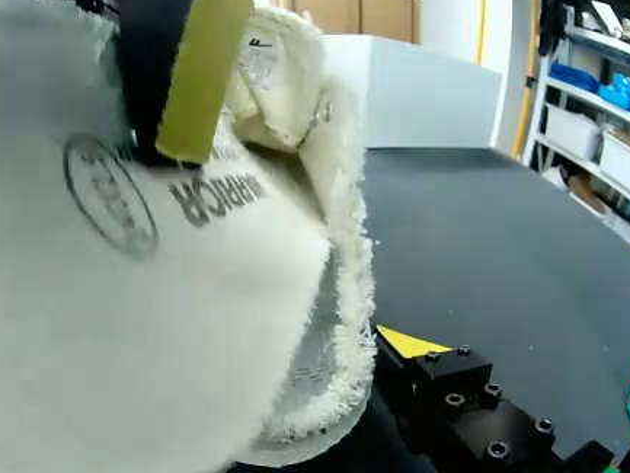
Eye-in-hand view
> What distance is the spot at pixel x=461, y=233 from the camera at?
0.226 metres.
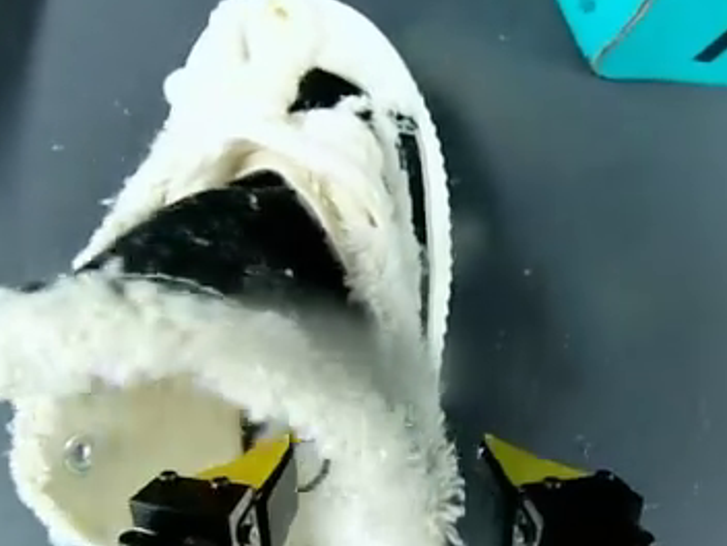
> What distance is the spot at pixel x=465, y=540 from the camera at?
0.154 metres.
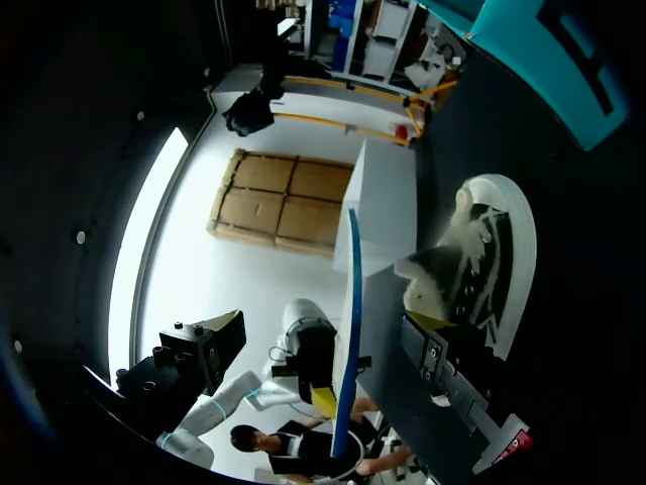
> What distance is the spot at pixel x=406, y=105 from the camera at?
1.616 metres.
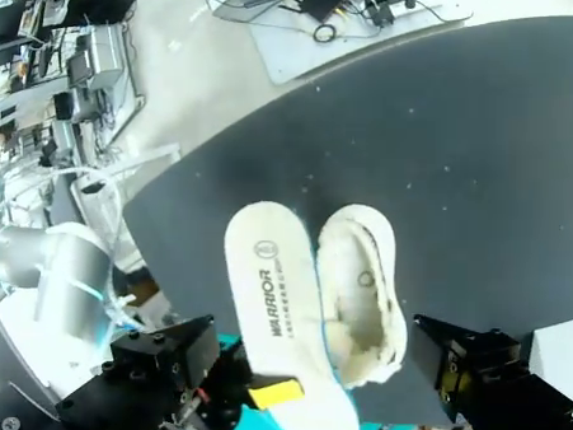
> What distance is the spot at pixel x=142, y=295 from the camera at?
1.243 metres.
